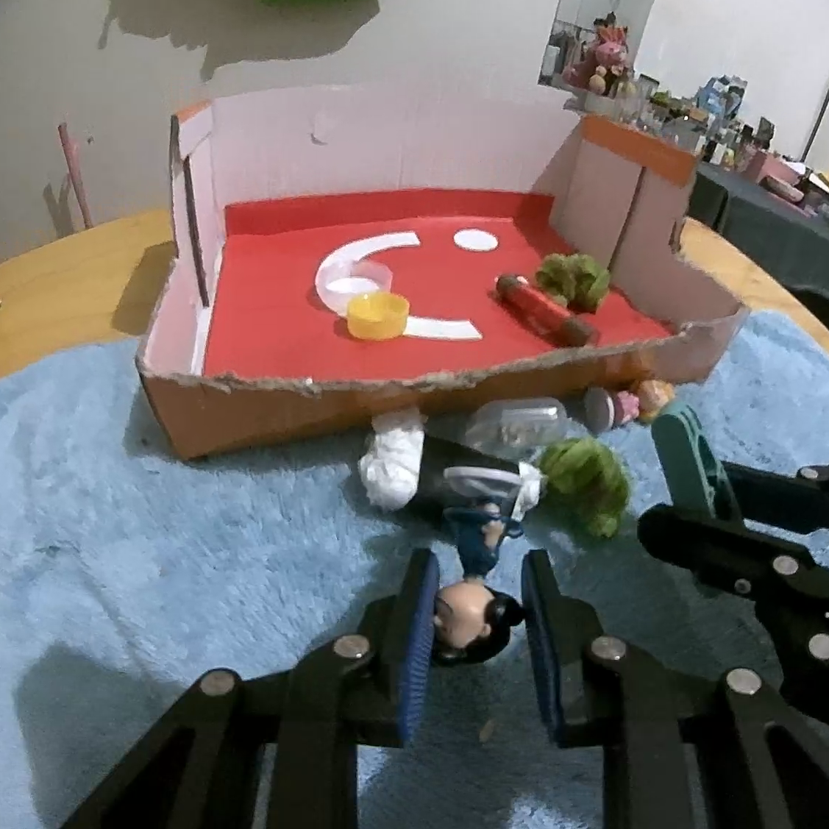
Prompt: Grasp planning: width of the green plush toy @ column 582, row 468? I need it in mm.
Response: 24 millimeters

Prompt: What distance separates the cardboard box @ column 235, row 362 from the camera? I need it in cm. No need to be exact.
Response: 18 centimeters

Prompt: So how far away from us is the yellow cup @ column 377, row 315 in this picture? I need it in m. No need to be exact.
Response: 0.20 meters

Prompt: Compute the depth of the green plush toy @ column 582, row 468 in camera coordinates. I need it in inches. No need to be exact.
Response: 6 inches

